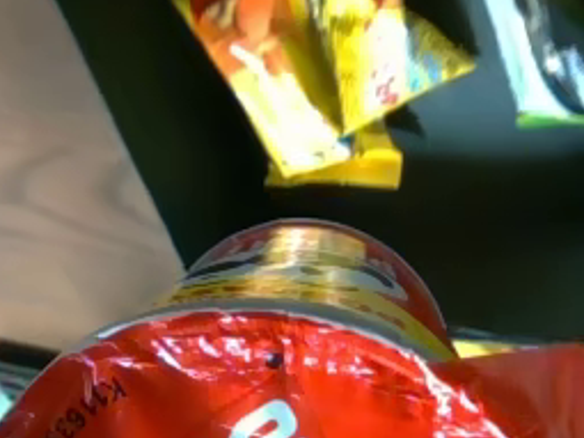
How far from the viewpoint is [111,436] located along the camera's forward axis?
7.7cm

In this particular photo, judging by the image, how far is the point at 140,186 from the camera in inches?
17.03

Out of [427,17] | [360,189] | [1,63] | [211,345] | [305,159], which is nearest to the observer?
[211,345]

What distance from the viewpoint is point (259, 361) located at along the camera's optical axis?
7.5 cm

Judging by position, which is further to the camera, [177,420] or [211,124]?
[211,124]

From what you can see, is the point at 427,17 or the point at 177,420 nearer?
the point at 177,420

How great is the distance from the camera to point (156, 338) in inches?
3.00

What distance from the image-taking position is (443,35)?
0.944ft

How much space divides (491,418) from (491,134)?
0.248 meters

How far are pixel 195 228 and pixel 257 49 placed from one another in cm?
8.4

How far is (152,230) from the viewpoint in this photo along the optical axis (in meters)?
0.452

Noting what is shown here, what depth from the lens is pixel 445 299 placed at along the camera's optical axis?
297 millimetres

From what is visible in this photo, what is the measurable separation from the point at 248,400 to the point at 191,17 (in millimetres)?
246

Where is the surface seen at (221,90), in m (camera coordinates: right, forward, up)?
(-0.033, 0.340, 0.058)

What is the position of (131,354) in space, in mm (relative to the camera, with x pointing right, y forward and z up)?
(-17, 77, -14)

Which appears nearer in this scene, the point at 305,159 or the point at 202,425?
the point at 202,425

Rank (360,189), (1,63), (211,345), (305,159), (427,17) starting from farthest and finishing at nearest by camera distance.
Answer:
(1,63) → (360,189) → (305,159) → (427,17) → (211,345)

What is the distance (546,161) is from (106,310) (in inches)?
13.52

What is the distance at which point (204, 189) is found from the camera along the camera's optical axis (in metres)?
0.330

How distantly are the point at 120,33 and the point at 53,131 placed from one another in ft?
0.554

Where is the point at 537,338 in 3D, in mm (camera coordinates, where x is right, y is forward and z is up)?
(82, 257, -40)

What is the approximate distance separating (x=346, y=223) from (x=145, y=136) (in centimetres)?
10.9

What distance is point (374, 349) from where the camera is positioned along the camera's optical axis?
74mm
